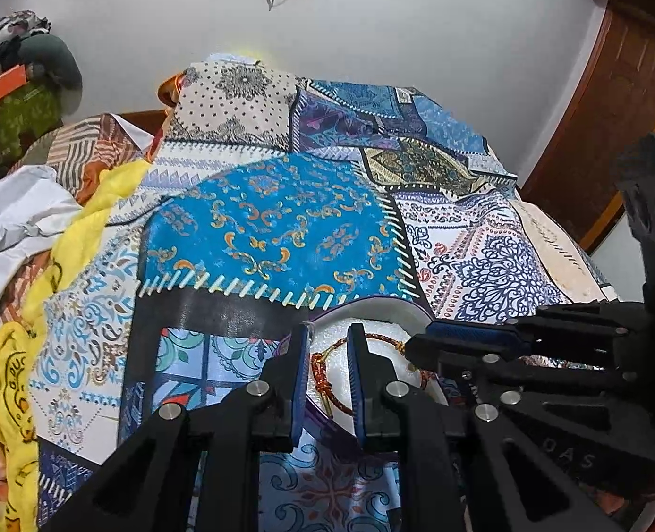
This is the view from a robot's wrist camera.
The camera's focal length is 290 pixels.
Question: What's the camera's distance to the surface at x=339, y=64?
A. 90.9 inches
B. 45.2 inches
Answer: B.

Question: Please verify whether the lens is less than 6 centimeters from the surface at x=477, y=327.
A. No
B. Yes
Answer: A.

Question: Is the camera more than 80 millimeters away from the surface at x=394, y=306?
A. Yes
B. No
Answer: A.

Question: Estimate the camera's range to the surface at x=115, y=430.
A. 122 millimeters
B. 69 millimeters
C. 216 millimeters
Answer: A.

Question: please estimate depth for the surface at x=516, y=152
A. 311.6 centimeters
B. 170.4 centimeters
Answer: B.

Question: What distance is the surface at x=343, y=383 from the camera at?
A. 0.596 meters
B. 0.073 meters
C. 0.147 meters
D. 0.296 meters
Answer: C.

